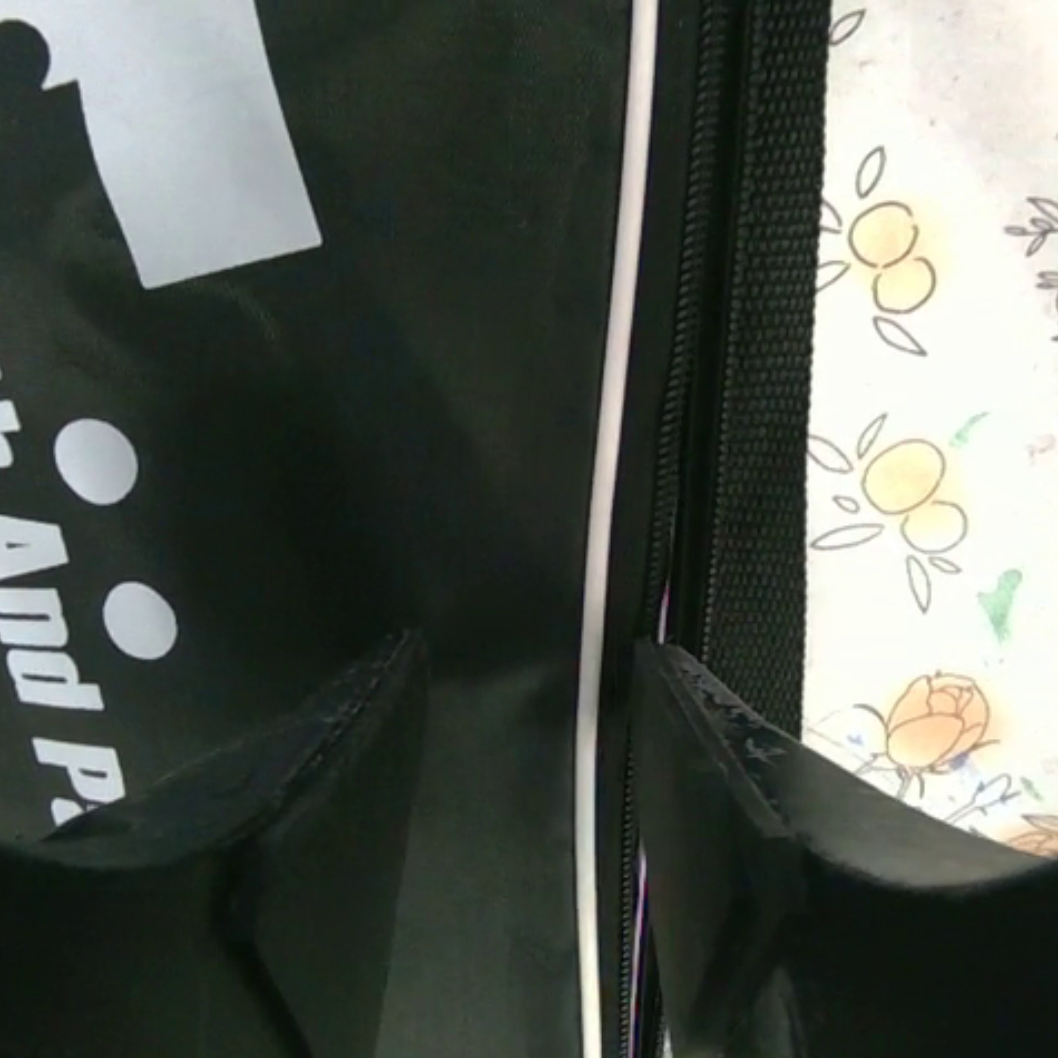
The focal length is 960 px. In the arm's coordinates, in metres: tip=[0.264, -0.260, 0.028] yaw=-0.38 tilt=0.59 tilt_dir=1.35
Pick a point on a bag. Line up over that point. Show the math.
Bag: at (266, 321)
Going straight down, the gripper lands at: (525, 656)
Gap right in the image ≈ -0.036 m
Gap up in the image ≈ 0.052 m
Image right, in the arm's axes = (cos(yaw), sin(yaw)) = (cos(-0.38), sin(-0.38)) = (0.929, -0.371)
Image up, in the arm's axes = (-sin(yaw), cos(yaw)) = (0.371, 0.929)
Move = gap right × image right + gap up × image up = -0.036 × (0.929, -0.371) + 0.052 × (0.371, 0.929) = (-0.014, 0.062) m
New position = tip + move = (0.264, -0.260) + (-0.014, 0.062) = (0.250, -0.198) m
Length of the move = √((-0.014)² + 0.062²) = 0.064 m
Lined up before the move (within 0.02 m)? 0.064 ≥ 0.02, so no
